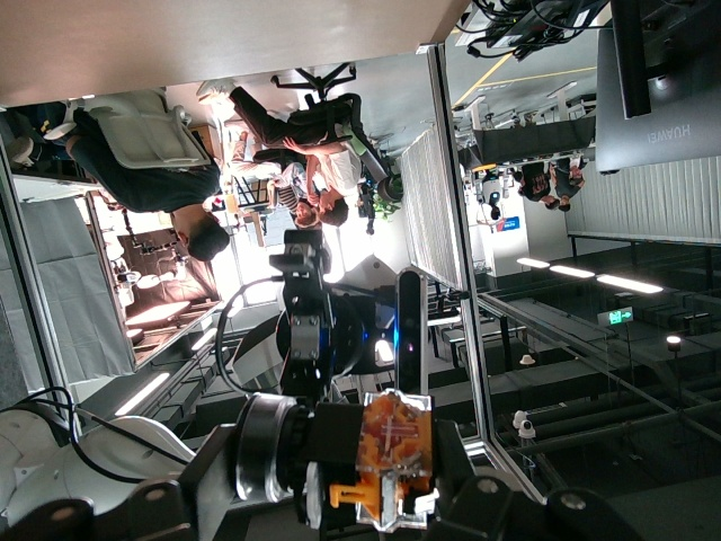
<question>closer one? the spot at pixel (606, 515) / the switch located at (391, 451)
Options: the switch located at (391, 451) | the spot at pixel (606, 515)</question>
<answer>the spot at pixel (606, 515)</answer>
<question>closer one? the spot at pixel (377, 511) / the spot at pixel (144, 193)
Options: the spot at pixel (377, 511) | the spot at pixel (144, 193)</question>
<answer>the spot at pixel (377, 511)</answer>
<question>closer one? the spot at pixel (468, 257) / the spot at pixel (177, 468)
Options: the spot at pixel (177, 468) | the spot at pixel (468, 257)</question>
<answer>the spot at pixel (177, 468)</answer>
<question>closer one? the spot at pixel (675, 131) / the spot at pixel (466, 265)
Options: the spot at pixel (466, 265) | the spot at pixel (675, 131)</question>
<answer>the spot at pixel (675, 131)</answer>
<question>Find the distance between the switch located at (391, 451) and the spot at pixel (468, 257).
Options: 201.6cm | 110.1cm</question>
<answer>110.1cm</answer>
